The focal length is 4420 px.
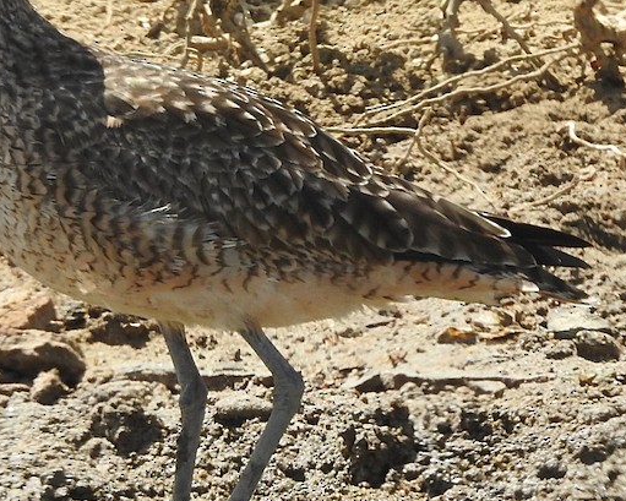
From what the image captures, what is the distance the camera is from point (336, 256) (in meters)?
13.8

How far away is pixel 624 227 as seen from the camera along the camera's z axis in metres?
16.5

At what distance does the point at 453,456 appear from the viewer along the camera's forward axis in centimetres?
1390

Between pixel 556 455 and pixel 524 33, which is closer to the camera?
pixel 556 455

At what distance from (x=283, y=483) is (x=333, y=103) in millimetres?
4443

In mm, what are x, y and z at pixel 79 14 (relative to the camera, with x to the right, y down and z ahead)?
(-1023, -1034, 19307)

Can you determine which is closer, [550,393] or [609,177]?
[550,393]

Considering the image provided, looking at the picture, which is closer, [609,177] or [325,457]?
[325,457]

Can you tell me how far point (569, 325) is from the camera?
15357 mm

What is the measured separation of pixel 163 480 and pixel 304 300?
794 mm

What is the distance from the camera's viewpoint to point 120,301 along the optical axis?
1349cm

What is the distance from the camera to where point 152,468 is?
1421cm

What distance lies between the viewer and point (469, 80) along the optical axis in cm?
1817

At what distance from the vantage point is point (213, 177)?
13.6m

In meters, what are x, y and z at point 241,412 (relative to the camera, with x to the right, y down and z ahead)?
(-0.23, 0.53, 14.57)

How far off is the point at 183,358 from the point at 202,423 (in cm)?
30

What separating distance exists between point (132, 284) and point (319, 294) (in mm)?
751

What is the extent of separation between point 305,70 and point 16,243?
520cm

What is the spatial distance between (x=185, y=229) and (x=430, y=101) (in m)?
4.68

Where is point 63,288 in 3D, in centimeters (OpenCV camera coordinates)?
(-77, 12, 1353)

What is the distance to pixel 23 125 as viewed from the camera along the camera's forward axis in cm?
1353
